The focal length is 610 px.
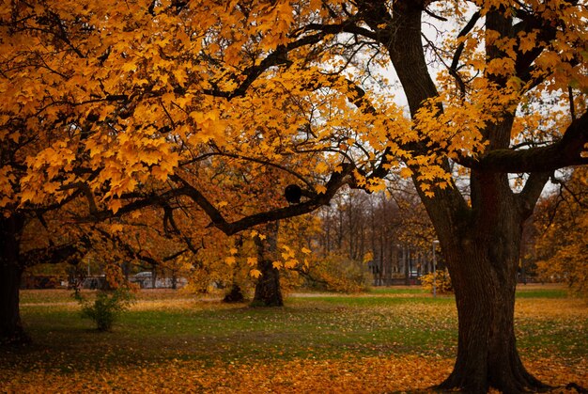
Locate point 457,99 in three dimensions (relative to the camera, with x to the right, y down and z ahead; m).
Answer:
(2.47, -1.47, 9.23)

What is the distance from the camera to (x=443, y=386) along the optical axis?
9.97 m

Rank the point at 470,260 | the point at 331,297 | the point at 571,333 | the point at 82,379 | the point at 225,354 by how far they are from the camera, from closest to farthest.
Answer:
the point at 470,260 → the point at 82,379 → the point at 225,354 → the point at 571,333 → the point at 331,297

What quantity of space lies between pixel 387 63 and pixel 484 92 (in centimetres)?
499

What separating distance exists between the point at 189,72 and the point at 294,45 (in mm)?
1907

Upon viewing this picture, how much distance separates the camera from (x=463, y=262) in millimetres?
9766

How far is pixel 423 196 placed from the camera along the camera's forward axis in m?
10.1

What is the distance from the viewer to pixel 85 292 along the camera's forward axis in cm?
4312

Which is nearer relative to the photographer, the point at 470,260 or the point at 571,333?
the point at 470,260

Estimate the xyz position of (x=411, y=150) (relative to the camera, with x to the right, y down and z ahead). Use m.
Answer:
(1.66, -0.65, 8.64)

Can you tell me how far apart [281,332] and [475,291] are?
10.6m

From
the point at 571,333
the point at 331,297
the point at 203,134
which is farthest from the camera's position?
the point at 331,297

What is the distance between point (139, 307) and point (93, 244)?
54.5 feet

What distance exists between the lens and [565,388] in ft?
30.4

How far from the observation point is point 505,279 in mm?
9758

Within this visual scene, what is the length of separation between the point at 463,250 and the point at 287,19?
5.68 meters

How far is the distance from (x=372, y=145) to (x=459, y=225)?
84.5 inches

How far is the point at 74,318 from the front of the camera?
79.1ft

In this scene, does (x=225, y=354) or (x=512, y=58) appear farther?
(x=225, y=354)

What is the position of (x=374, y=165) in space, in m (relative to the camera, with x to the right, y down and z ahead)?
(1.26, -0.50, 9.59)

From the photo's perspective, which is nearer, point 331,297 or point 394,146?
point 394,146

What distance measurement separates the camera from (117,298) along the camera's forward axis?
19109 mm

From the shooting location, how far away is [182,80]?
21.8ft
